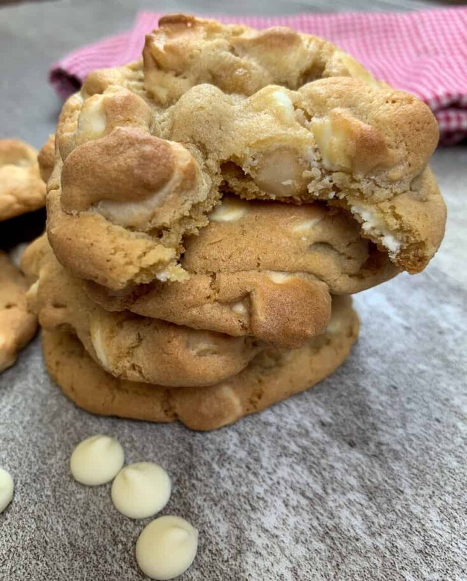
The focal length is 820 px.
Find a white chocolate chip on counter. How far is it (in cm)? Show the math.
Location: (166, 547)
Edges: (145, 574), (187, 520)
Span in the image = √((187 − 145)² + (574 − 520)²) = 68 px
Real span ≈ 1.5 cm
Depth = focal length × real span / span in the image = 820 × 1.5 / 68 = 18.1 cm
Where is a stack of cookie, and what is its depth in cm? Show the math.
Location: (223, 222)
Edges: (61, 384), (369, 75)
Span in the image = √((369 − 61)² + (384 − 75)²) = 436 px
Real span ≈ 9.8 cm
Depth = focal length × real span / span in the image = 820 × 9.8 / 436 = 18.4 cm
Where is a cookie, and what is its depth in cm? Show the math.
Location: (235, 145)
Edges: (57, 164), (435, 133)
Span in the image = √((435 − 57)² + (164 − 133)²) = 379 px
Real span ≈ 8.3 cm
Depth = focal length × real span / span in the image = 820 × 8.3 / 379 = 18.0 cm
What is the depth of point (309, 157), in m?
0.176
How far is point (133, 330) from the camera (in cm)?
19.3
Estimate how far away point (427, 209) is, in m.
0.182
